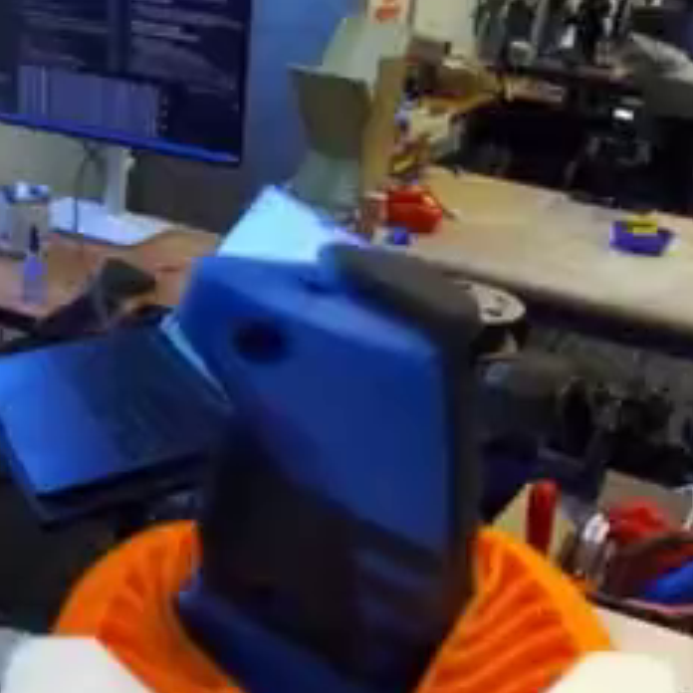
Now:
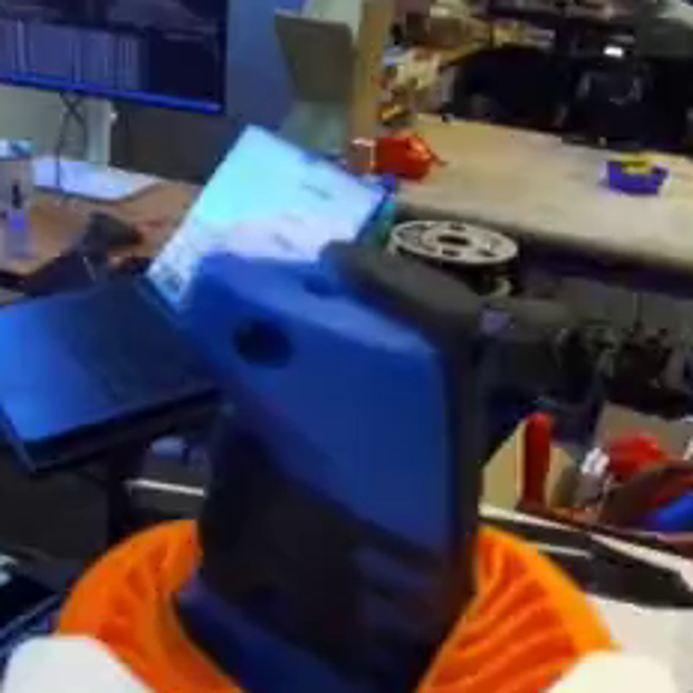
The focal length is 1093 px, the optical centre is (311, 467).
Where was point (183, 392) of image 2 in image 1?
[196, 448]
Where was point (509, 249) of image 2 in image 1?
[516, 309]
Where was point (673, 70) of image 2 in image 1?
[681, 129]
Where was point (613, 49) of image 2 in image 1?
[623, 111]
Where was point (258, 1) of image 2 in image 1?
[276, 56]
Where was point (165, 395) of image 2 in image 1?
[178, 450]
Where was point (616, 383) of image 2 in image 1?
[617, 439]
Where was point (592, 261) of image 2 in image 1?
[598, 320]
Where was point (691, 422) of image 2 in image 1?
[691, 491]
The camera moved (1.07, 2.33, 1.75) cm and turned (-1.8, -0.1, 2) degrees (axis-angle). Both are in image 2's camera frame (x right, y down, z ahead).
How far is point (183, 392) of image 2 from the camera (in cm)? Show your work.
Match in image 1: (196, 448)
Lens distortion: small
Without the rotation = (196, 448) rotated by (1.8, 0.1, -2) degrees = (197, 418)
Parallax in y = 418 - 392 = 26 px
Pixels from centre = 418 - 467 = -49 px
Depth = (focal length * move down - pixels from centre * move ahead) / parallax = (1093 * 2.33 - (-49) * 1.75) / 26 = (2546.69 - (-85.75)) / 26 = 2632.44 / 26 = 101.2 cm
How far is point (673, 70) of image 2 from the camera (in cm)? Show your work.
Match in image 1: (681, 129)
Lens distortion: small
Without the rotation = (681, 129) rotated by (1.8, 0.1, -2) degrees = (674, 78)
Parallax in y = 78 - 70 = 8 px, too small to triangulate
Depth by eye ~ 371.7 cm
